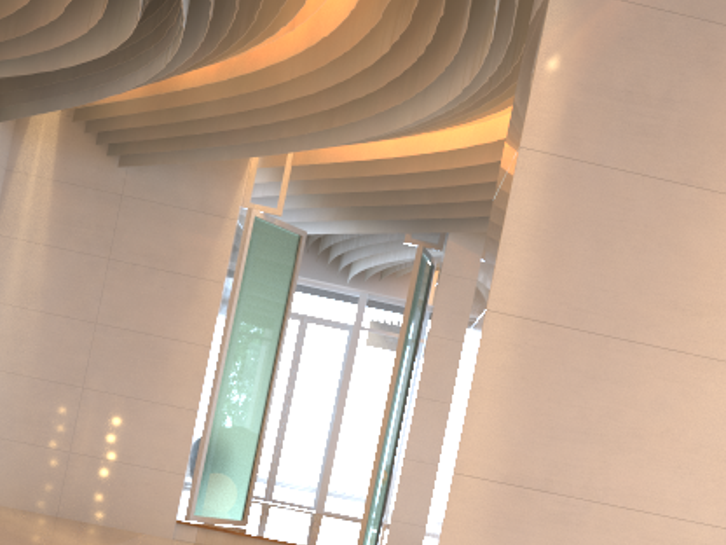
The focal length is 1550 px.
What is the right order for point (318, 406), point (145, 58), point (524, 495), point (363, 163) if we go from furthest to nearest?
point (318, 406) → point (363, 163) → point (145, 58) → point (524, 495)

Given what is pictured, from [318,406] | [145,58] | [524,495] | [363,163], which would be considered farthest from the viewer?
[318,406]

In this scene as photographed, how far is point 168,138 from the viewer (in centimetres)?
1482

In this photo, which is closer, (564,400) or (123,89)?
(564,400)

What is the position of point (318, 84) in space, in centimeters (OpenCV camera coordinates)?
(-31, -135, 1168)

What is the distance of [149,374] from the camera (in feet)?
51.5

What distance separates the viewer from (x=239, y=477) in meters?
16.2

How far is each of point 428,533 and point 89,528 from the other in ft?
29.0

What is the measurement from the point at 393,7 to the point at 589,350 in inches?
189

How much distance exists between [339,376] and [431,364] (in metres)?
7.73

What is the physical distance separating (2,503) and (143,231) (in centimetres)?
302

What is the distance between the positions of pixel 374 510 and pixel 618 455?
1038 centimetres

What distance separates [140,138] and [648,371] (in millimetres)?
9893

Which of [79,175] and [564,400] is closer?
[564,400]

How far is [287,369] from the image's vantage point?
23.1 m

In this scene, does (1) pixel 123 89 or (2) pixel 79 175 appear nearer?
(1) pixel 123 89

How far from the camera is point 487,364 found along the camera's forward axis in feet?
19.1

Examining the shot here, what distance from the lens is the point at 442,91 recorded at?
10173 millimetres

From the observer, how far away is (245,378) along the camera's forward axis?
635 inches

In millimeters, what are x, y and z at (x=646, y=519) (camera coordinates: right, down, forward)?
(1071, 928, 5746)

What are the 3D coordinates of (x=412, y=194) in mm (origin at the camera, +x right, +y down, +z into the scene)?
(490, -738, 15232)

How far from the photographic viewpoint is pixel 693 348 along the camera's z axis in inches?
229

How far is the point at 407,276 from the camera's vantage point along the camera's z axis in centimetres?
2271
